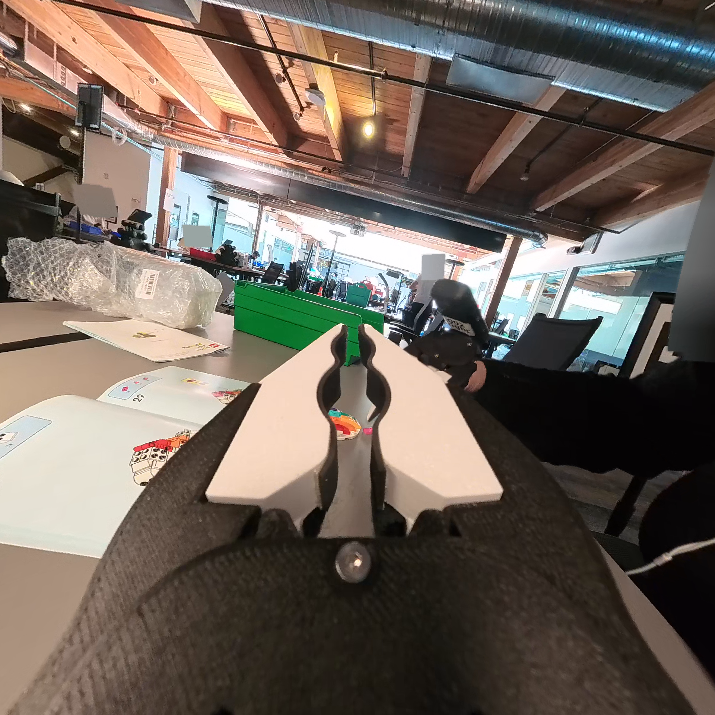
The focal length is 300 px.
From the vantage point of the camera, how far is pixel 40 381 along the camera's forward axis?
0.269 m

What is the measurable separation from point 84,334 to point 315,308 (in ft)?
1.096

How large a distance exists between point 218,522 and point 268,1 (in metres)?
3.156

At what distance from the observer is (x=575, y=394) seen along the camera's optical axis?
397 mm

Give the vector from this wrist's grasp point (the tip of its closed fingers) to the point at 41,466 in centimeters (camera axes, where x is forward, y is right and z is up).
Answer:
(1.6, -17.8, -7.6)

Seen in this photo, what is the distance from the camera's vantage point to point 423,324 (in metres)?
3.226

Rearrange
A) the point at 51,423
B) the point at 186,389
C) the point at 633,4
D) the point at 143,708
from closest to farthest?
the point at 143,708 < the point at 51,423 < the point at 186,389 < the point at 633,4

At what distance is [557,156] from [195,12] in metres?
4.610

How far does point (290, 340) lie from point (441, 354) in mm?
334

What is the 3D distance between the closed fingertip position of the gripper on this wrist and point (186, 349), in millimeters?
375

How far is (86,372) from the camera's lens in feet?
1.000

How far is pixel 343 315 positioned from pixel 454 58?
258.0cm

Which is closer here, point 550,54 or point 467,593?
point 467,593

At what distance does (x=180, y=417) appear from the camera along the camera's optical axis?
0.867 ft

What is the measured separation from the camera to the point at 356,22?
78.50 inches

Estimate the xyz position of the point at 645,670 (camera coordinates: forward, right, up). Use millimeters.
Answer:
(42, 41, -44)

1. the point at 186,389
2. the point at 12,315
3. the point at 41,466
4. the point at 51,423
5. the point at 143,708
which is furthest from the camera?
the point at 12,315

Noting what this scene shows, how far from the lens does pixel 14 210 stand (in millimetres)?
1433

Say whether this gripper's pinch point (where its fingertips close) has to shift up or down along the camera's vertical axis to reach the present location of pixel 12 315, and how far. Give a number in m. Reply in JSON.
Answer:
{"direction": "up", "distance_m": 0.040}

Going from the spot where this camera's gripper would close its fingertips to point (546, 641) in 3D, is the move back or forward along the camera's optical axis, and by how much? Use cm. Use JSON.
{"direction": "back", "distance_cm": 11.0}

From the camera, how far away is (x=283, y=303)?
582mm

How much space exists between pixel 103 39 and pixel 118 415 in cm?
717.8

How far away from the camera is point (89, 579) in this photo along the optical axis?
13.2 centimetres

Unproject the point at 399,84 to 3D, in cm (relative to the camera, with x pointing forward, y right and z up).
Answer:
(374.5, 51.8, 340.6)

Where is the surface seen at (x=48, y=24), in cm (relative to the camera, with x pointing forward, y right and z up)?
(389.1, -400.2, 431.6)

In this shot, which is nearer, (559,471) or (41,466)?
(41,466)
